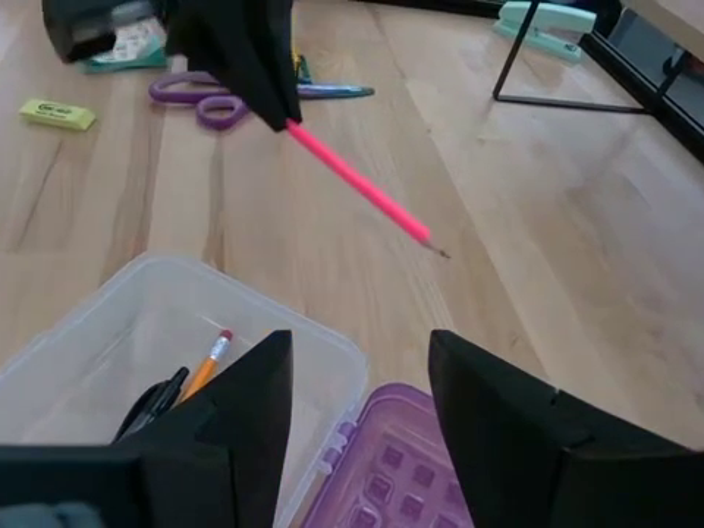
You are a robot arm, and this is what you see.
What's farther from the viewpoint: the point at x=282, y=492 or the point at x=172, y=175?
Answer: the point at x=172, y=175
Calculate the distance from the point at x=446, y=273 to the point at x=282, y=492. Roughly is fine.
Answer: 7 inches
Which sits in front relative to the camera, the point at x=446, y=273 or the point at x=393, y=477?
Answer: the point at x=393, y=477
